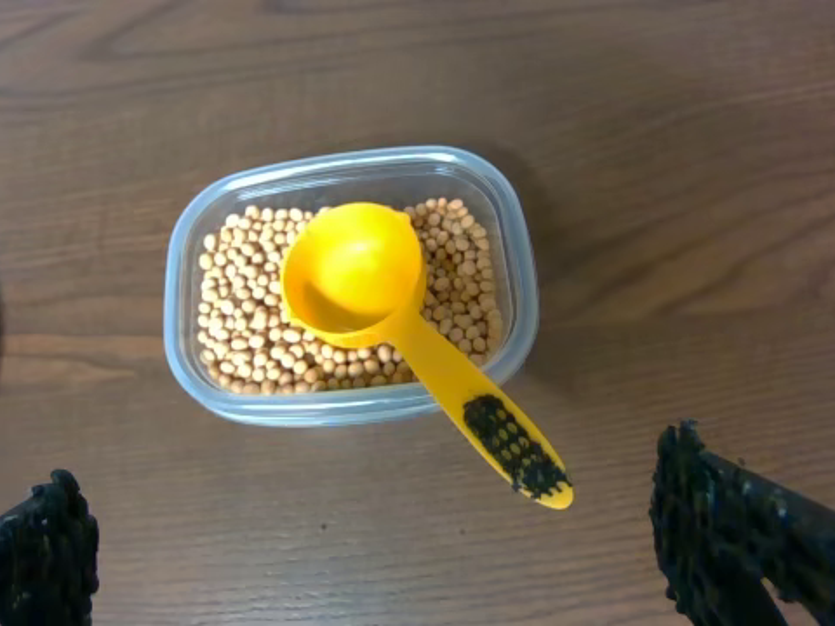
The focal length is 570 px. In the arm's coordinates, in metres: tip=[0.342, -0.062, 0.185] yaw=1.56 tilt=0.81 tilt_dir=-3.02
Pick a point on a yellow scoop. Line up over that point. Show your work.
Yellow scoop: at (354, 268)
Where the gripper would land: (407, 527)
Error right in the picture ≈ -0.019 m
Error up in the picture ≈ 0.115 m
Picture right, in the arm's axes = (cos(yaw), sin(yaw)) = (cos(1.56), sin(1.56)) = (0.011, 1.000)
Picture up, in the arm's axes = (-sin(yaw), cos(yaw)) = (-1.000, 0.011)
Move = error right * picture right + error up * picture up = -0.019 * (0.011, 1.000) + 0.115 * (-1.000, 0.011) = (-0.115, -0.018) m
New position = tip + move = (0.342, -0.062) + (-0.115, -0.018) = (0.227, -0.080) m
Distance to move = sqrt((-0.115)^2 + (-0.018)^2) = 0.116 m
Already lined up (within 0.02 m)? 0.116 >= 0.02, so no
